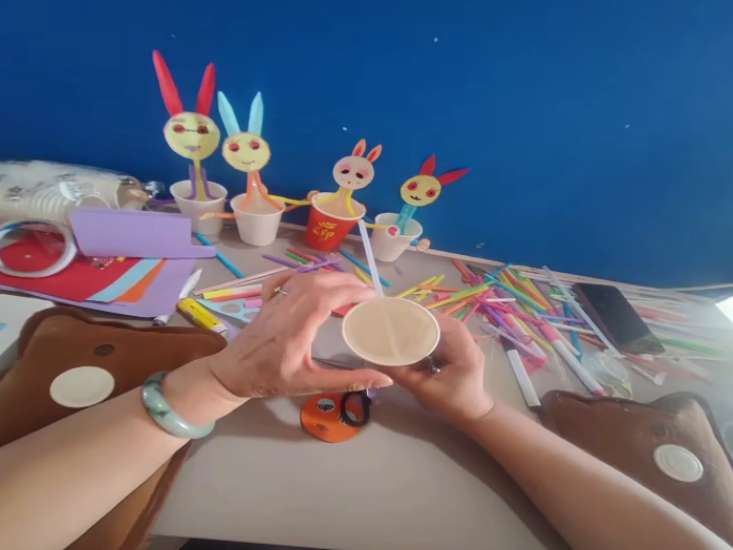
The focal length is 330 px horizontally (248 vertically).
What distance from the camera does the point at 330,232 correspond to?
47.8cm

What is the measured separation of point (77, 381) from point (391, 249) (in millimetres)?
419

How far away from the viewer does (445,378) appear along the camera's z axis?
10.73 inches

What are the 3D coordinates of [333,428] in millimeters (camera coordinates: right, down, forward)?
(-31, 193, 293)

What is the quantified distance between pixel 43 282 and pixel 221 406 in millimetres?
299

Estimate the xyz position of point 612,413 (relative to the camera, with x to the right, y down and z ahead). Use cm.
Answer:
(25.5, 19.2, 35.2)

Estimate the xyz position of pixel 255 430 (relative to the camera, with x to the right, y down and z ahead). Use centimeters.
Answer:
(-9.9, 18.4, 27.1)

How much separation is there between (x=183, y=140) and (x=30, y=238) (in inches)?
9.10

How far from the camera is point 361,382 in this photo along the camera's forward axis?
213mm

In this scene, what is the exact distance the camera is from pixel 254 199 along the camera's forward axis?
0.44 metres

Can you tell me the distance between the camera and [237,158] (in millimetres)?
403

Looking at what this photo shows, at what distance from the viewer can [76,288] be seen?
0.34 m

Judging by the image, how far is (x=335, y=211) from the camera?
466 mm

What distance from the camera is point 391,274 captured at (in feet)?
1.67

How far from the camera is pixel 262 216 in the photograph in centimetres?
45.2

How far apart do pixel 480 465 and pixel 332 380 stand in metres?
0.22
